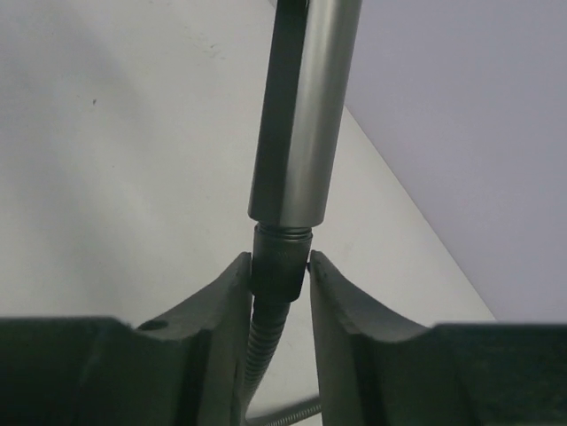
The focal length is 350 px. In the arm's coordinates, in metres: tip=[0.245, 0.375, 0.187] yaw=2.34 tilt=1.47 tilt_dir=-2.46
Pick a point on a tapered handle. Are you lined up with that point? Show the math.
Tapered handle: pixel (306, 106)
Where the gripper would land if it went straight down: (281, 258)
Error right in the picture ≈ -0.027 m, ignoring height (the point only appears right of the landing spot because of the viewpoint)
Error up in the picture ≈ 0.031 m
Picture right, in the arm's axes = (cos(yaw), sin(yaw)) = (cos(2.34), sin(2.34)) = (-0.696, 0.718)
Picture up, in the arm's axes = (-sin(yaw), cos(yaw)) = (-0.718, -0.696)
Move = error right × picture right + error up × picture up = -0.027 × (-0.696, 0.718) + 0.031 × (-0.718, -0.696) = (-0.003, -0.041) m
New position = tip + move = (0.245, 0.375) + (-0.003, -0.041) = (0.242, 0.334) m
Distance to move = √((-0.003)² + (-0.041)²) = 0.041 m
Lined up (within 0.02 m)? 0.041 ≥ 0.02, so no
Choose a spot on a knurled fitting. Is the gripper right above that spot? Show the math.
Knurled fitting: pixel (281, 261)
Where the gripper would land if it went straight down: (281, 258)
Error right in the picture ≈ -0.011 m
Error up in the picture ≈ -0.010 m
Picture right, in the arm's axes = (cos(yaw), sin(yaw)) = (cos(2.34), sin(2.34)) = (-0.696, 0.718)
Picture up, in the arm's axes = (-sin(yaw), cos(yaw)) = (-0.718, -0.696)
Move = error right × picture right + error up × picture up = -0.011 × (-0.696, 0.718) + (-0.010) × (-0.718, -0.696) = (0.015, -0.001) m
New position = tip + move = (0.245, 0.375) + (0.015, -0.001) = (0.260, 0.374) m
Distance to move = √(0.015² + (-0.001)²) = 0.015 m
Lined up (within 0.02 m)? 0.015 < 0.02, so yes
